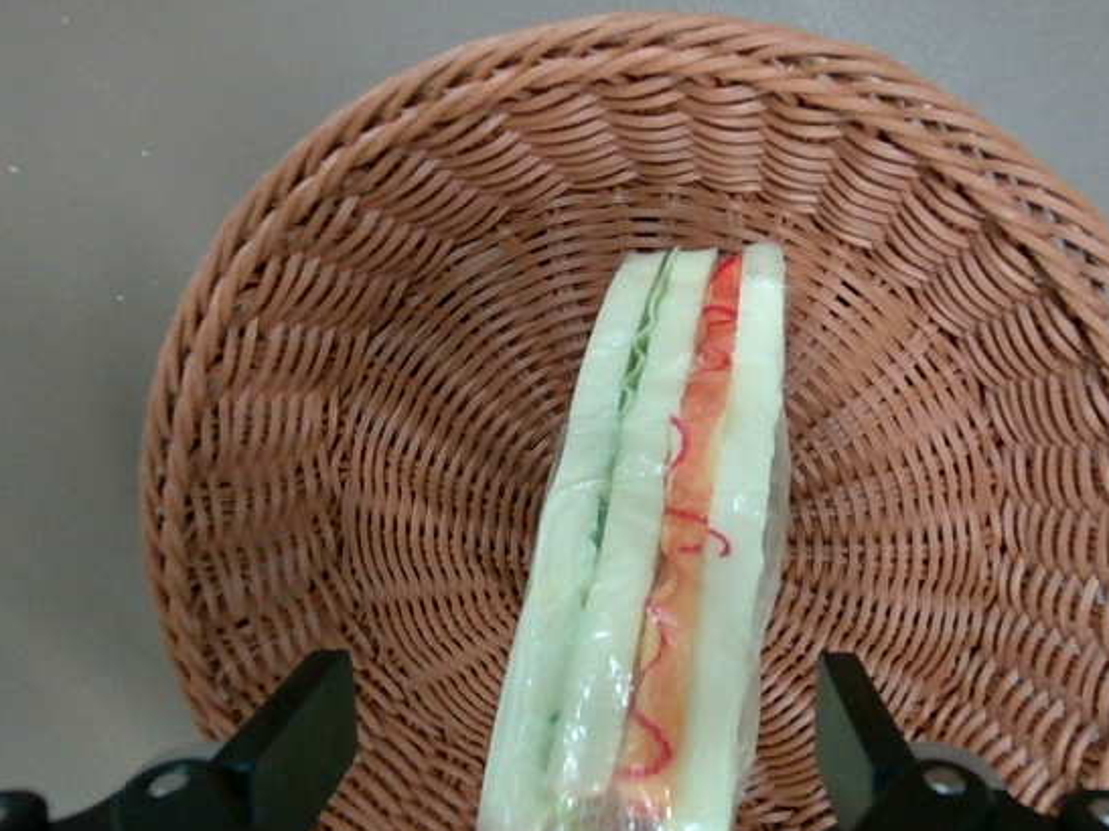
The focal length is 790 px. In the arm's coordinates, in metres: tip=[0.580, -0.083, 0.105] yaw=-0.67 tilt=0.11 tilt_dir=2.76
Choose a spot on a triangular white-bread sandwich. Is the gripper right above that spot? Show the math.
Triangular white-bread sandwich: pixel (645, 564)
Where the gripper would land: (592, 663)
Error right in the image ≈ 0.010 m
Error up in the image ≈ 0.019 m
Image right, in the arm's axes = (cos(yaw), sin(yaw)) = (cos(-0.67), sin(-0.67)) = (0.784, -0.621)
Image up, in the arm's axes = (-sin(yaw), cos(yaw)) = (0.621, 0.784)
Move = error right · image right + error up · image up = 0.010 · (0.784, -0.621) + 0.019 · (0.621, 0.784) = (0.020, 0.009) m
Target = tip + move = (0.580, -0.083) + (0.020, 0.009) = (0.600, -0.074) m
Length of the move = √(0.020² + 0.009²) = 0.022 m
Lined up (within 0.02 m)? 0.022 ≥ 0.02, so no
